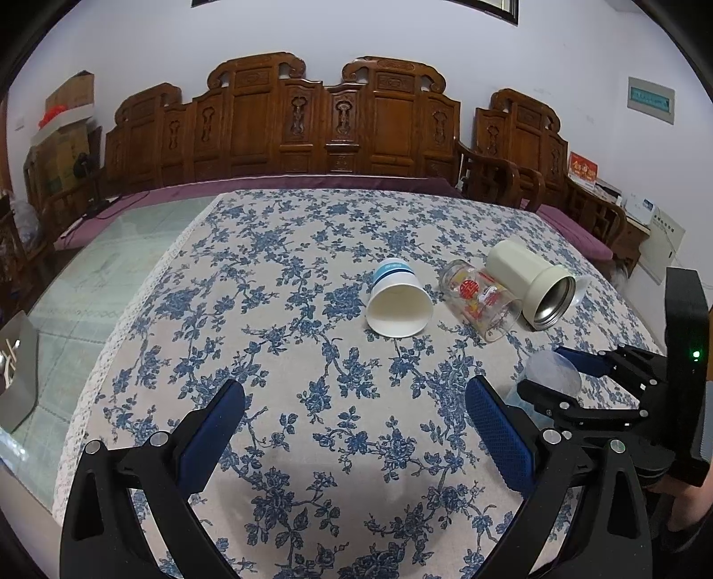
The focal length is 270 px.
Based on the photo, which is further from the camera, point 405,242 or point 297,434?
point 405,242

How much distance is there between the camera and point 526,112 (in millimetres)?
1063

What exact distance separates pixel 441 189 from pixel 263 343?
1.133 metres

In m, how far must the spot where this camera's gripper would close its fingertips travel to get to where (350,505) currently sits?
0.127

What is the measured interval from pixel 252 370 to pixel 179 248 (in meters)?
0.329

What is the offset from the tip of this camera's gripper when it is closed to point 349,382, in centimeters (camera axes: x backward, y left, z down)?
(-12.8, 0.6, 4.3)

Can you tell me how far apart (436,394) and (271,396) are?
16.0 centimetres

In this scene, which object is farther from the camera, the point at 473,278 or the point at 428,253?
the point at 428,253

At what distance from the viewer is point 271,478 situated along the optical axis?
0.179 metres

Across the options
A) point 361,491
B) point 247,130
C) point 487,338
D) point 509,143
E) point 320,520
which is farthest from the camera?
point 509,143

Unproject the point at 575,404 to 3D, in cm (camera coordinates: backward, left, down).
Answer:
(-12.7, -14.3, 6.7)

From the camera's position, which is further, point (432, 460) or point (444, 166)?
point (444, 166)

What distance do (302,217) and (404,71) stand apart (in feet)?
3.712

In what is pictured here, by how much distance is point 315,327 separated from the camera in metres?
0.310

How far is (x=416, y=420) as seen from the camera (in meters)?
0.230

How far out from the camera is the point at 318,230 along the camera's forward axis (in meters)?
0.494

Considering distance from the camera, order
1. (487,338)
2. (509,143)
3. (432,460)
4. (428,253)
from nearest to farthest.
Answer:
(432,460), (487,338), (428,253), (509,143)

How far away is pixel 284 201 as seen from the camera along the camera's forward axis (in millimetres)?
581

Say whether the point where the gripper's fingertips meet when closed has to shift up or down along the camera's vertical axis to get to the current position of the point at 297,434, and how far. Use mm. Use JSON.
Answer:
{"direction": "down", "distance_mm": 78}

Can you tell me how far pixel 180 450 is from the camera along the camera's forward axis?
61 mm

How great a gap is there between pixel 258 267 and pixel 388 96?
1214 millimetres

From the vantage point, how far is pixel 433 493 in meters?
0.175

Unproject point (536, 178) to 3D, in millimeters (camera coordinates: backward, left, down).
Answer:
(-767, -661, -453)

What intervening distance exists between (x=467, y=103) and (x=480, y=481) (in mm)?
1609

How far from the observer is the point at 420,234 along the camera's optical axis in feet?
1.691

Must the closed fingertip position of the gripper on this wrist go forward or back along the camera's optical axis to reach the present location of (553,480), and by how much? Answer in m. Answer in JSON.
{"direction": "back", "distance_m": 0.085}

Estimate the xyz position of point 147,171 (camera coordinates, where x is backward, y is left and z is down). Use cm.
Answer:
(-109.2, 119.5, -75.0)
